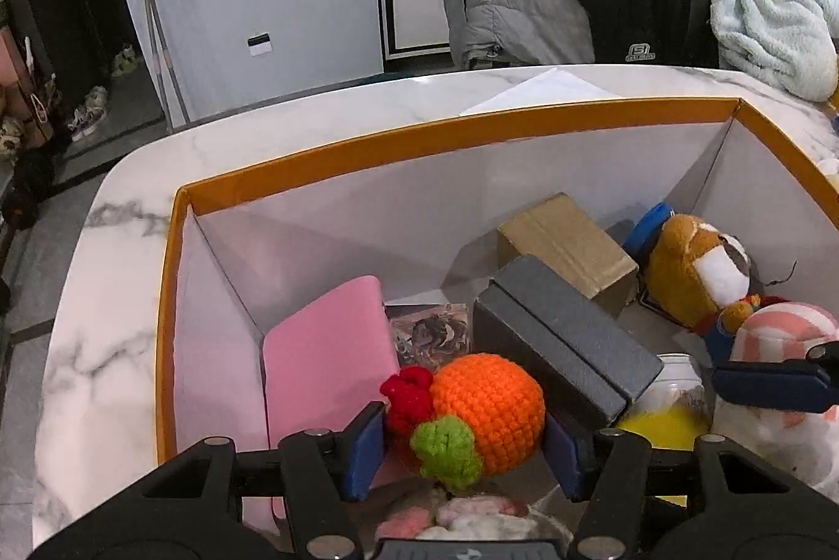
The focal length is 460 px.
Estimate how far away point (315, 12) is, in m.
1.380
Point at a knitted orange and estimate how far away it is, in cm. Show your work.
Pixel: (490, 392)
Edges: (454, 360), (532, 453)
Apparent size = sqrt((532 - 454)^2 + (453 - 360)^2) = 121 px
Actual size: about 3.7 cm
Distance = focal length * actual size / apparent size = 460 * 3.7 / 121 = 14.1 cm
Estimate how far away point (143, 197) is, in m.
0.322
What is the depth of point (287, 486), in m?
0.078
